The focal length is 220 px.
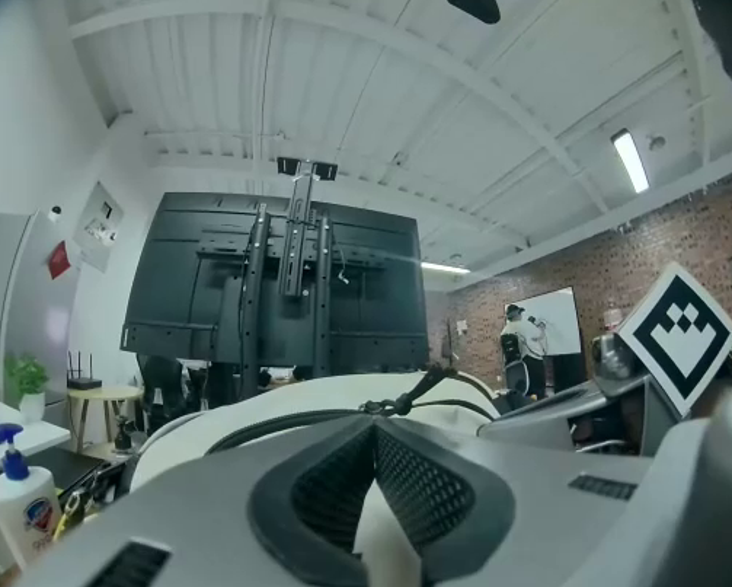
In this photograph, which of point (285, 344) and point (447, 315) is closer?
point (285, 344)

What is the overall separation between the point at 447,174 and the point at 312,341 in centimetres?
263.3

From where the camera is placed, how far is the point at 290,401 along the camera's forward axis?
0.222m

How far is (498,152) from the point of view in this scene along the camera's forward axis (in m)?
2.014

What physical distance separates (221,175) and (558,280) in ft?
17.295

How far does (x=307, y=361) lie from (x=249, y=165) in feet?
7.959

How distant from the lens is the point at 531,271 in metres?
3.676

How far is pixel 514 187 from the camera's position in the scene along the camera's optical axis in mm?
2520

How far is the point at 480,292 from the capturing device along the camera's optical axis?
4812mm

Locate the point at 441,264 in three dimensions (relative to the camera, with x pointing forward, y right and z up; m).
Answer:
(4.053, 1.440, 0.565)

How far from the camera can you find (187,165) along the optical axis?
1.846 meters

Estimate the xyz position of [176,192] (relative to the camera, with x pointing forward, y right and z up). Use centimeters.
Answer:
(83.1, -91.4, 49.7)

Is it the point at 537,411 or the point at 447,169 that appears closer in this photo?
the point at 537,411

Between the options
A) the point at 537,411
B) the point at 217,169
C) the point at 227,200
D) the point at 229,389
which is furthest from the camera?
the point at 217,169

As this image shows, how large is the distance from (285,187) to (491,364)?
16.577 feet

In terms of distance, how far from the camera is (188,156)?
72.85 inches

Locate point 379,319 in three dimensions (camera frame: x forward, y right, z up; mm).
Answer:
(894, 54, -107)

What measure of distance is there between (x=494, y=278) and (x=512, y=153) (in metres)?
3.054

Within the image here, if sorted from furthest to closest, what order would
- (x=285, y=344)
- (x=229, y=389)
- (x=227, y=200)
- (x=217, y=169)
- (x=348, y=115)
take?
(x=217, y=169) > (x=348, y=115) > (x=229, y=389) > (x=227, y=200) > (x=285, y=344)

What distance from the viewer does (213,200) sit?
0.854 meters

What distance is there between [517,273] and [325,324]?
15.180 ft

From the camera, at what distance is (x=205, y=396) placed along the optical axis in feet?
4.671

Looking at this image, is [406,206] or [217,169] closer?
[217,169]
